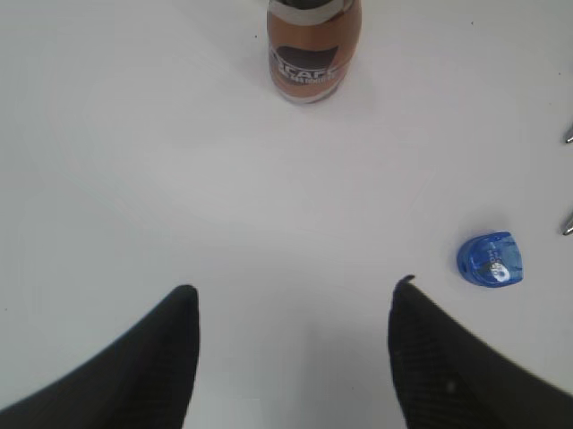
Find the distance between the spot at pixel (113, 330) and the camera. Answer: 0.318 metres
Tell me the distance between the camera and the spot at pixel (5, 221). Answer: 0.325 metres
How far is the spot at pixel (158, 121) from where the picture was taken? Answer: 0.333 metres
